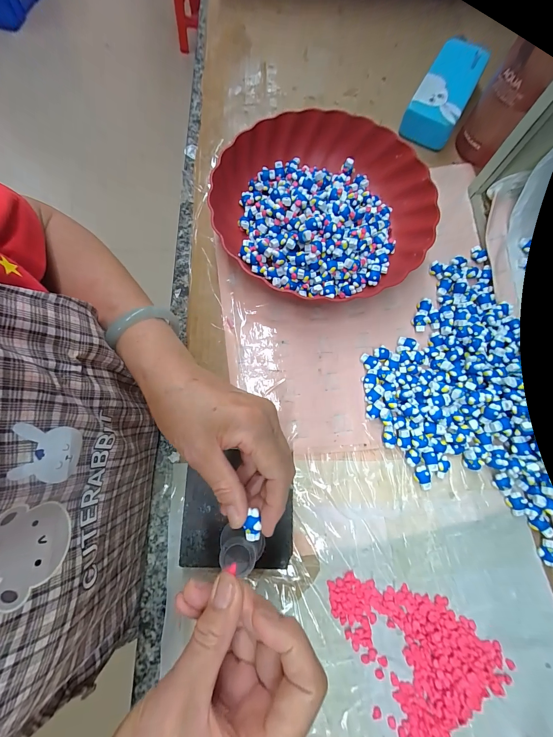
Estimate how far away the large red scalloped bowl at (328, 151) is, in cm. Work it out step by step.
Opposite edges: (208, 202), (437, 202)
Actual size ≈ 27.2 cm
Size in the image = 437 − 208 = 229 px
Focal length ≈ 280 px
Depth = focal length × actual size ÷ size in the image = 280 × 27.2 ÷ 229 = 33.3 cm
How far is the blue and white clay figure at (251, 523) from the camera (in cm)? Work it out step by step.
Opposite edges: (252, 508), (251, 542)
Actual size ≈ 2.3 cm
Size in the image = √((252 − 251)² + (542 − 508)²) = 34 px
Depth = focal length × actual size ÷ size in the image = 280 × 2.3 ÷ 34 = 18.9 cm
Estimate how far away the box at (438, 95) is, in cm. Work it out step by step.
Opposite edges: (470, 42), (417, 145)
Actual size ≈ 16.2 cm
Size in the image = √((470 − 417)² + (145 − 42)²) = 116 px
Depth = focal length × actual size ÷ size in the image = 280 × 16.2 ÷ 116 = 39.1 cm
